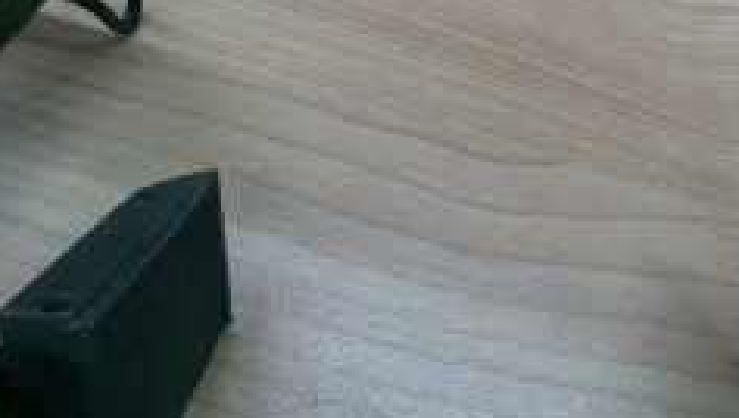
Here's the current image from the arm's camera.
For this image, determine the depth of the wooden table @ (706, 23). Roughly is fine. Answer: Around 13 cm
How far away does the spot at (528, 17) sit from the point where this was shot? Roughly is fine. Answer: Around 14 cm
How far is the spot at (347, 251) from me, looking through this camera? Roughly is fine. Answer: Around 11 cm
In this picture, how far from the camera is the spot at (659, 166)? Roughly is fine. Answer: Around 12 cm
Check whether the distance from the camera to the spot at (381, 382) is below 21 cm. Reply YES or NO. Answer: YES
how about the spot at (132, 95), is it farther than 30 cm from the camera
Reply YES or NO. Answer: NO
